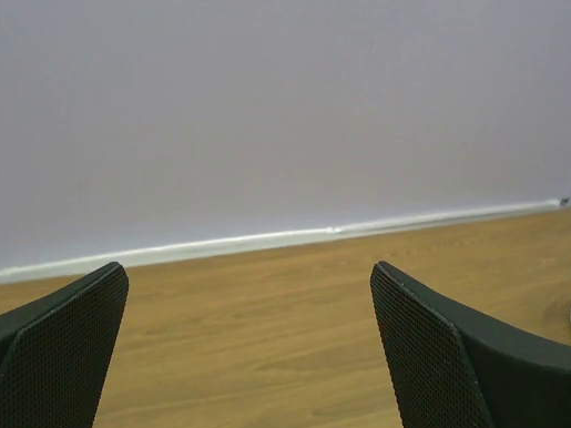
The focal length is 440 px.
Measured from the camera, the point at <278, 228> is 30.5 inches away.
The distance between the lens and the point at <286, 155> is 27.4 inches.
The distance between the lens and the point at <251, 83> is 24.2 inches.
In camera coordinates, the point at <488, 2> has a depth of 25.7 inches.
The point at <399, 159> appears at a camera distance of 30.3 inches.
